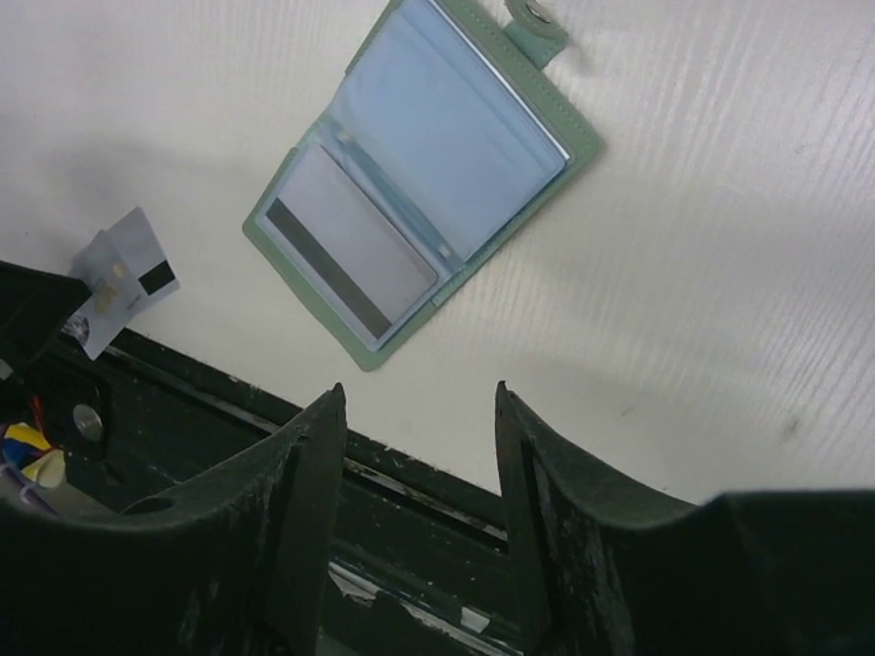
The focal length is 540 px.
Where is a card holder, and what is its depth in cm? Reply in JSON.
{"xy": [442, 142], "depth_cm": 22.5}
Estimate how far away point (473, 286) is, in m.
0.25
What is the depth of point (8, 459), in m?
0.45
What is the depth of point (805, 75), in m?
0.18
